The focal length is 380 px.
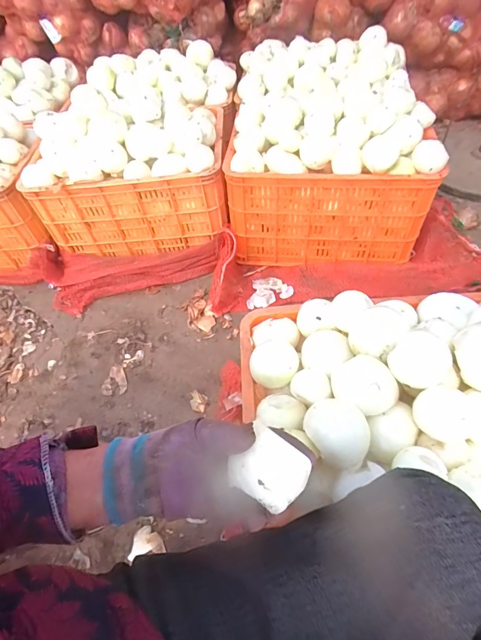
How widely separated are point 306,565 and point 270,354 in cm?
27.3

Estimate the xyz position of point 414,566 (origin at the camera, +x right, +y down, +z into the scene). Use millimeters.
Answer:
(127, 180, 277)

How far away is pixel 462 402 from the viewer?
449mm

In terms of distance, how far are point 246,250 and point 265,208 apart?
15.3 cm

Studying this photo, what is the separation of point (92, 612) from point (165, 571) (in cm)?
7.3

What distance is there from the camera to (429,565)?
10.87 inches

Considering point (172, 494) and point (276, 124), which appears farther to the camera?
point (276, 124)

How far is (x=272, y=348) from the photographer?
21.08 inches

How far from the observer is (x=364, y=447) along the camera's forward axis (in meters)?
0.435

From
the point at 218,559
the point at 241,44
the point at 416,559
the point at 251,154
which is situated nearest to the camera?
the point at 416,559

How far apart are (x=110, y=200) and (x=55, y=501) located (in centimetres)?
87.4

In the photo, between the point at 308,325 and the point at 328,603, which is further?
the point at 308,325

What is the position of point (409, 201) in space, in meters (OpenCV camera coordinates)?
(0.416, -0.291, 0.933)

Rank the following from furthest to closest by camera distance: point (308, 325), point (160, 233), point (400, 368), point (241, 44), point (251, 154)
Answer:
point (241, 44)
point (160, 233)
point (251, 154)
point (308, 325)
point (400, 368)

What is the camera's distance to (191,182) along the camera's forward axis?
960 millimetres

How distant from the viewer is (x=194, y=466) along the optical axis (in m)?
0.307

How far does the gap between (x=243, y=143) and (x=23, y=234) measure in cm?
69.3

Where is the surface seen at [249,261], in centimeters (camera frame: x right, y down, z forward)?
(2.6, -17.4, 111.9)

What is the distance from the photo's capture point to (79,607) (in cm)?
30.0

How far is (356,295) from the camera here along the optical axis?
544 mm

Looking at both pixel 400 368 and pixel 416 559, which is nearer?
pixel 416 559

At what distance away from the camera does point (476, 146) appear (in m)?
1.442

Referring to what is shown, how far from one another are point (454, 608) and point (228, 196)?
2.990 feet
